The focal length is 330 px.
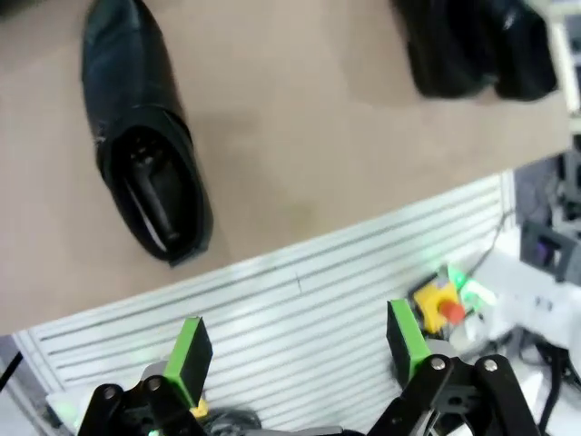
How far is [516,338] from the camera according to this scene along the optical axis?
2057 millimetres

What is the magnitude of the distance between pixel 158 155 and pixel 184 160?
0.050 meters

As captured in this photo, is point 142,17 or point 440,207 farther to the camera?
point 440,207

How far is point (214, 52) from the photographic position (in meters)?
0.290

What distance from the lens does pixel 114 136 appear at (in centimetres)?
20.1

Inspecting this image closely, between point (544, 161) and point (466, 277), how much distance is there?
1765mm

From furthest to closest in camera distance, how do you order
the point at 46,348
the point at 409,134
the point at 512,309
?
the point at 512,309
the point at 46,348
the point at 409,134

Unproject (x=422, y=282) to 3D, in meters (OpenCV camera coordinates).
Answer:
(0.249, 0.112, 0.604)

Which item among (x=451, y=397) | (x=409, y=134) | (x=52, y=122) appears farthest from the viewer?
(x=409, y=134)

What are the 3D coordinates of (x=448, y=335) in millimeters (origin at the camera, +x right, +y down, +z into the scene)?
(330, 237, 632)

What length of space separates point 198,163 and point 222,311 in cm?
27.4

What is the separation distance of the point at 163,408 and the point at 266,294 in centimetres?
42.8

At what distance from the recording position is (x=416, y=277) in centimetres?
59.7

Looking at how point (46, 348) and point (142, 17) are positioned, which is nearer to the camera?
point (142, 17)

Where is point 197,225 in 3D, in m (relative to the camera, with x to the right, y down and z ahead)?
(-0.077, 0.000, 0.255)

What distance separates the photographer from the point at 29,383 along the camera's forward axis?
107.3cm

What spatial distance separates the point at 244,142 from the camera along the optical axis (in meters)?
0.322

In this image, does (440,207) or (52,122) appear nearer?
(52,122)

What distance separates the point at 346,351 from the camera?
592 millimetres

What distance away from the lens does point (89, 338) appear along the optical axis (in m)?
0.447

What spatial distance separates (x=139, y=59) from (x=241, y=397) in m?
0.560

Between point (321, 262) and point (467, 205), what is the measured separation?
32.6 centimetres

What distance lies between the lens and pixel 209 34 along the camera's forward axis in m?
0.284
